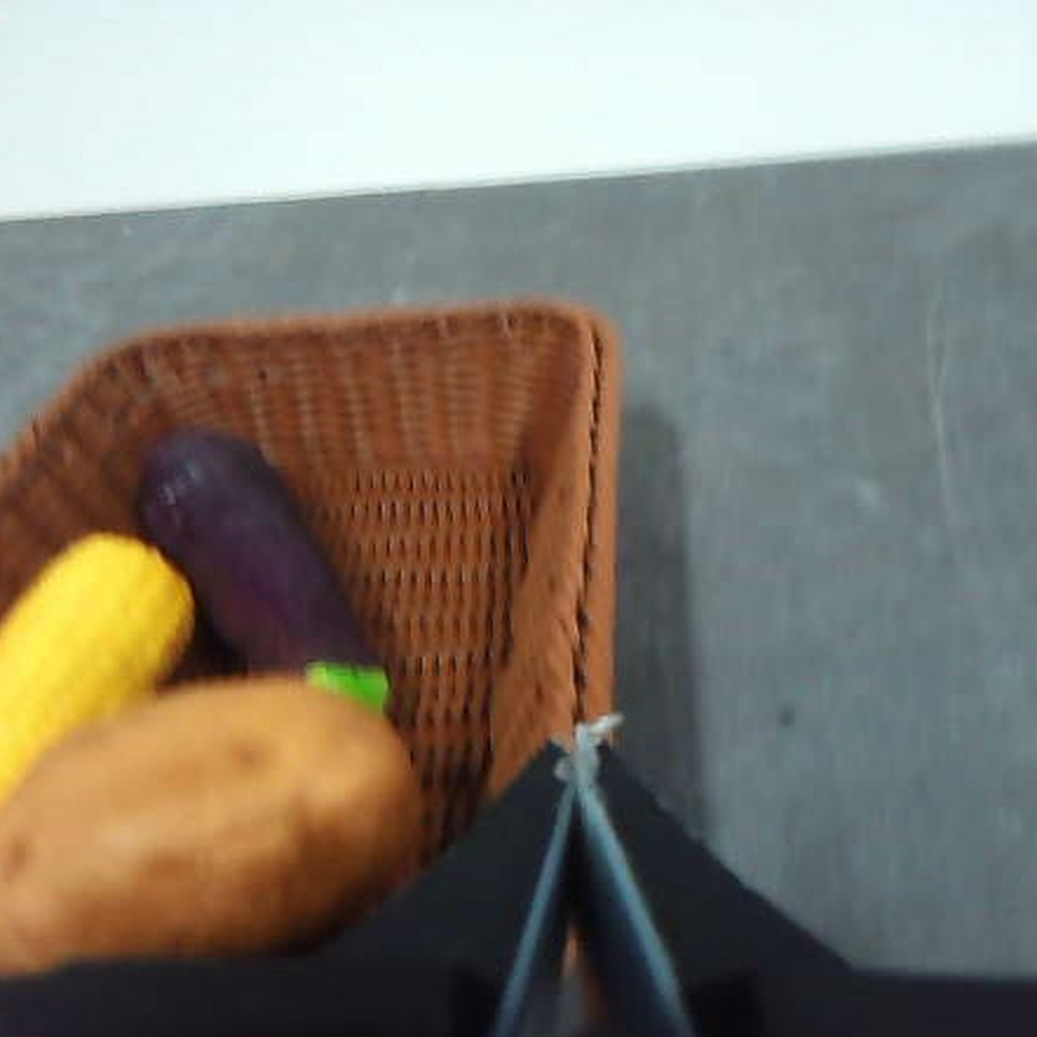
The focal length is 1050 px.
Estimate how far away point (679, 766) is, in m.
0.288
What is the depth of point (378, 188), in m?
0.689
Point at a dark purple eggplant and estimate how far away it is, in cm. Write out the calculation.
Location: (245, 566)
Edge pixels: (197, 606), (311, 528)
Size in pixels = √((311 − 197)² + (606 − 528)²) = 138 px
Physical size ≈ 3.9 cm
Distance from the camera = focal length × physical size / size in pixels = 1050 × 3.9 / 138 = 29.7 cm
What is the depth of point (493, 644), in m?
0.322
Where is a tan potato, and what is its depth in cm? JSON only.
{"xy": [198, 822], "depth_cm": 20.3}
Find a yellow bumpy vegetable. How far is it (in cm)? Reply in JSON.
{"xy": [19, 730], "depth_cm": 24.4}
